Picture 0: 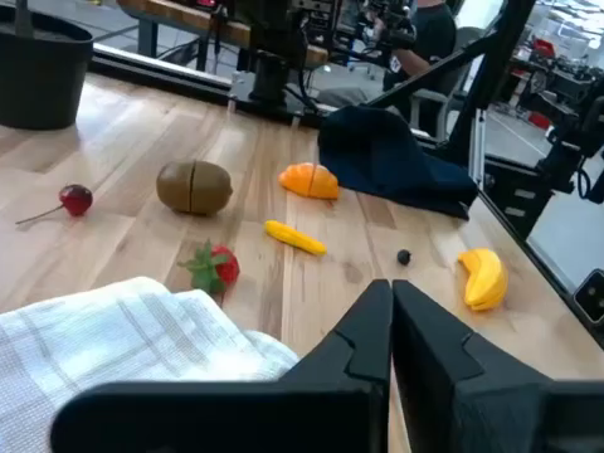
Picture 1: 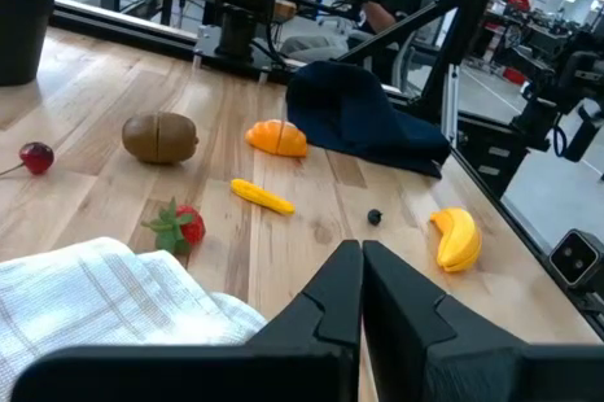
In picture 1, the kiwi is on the left.
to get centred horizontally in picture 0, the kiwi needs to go right.
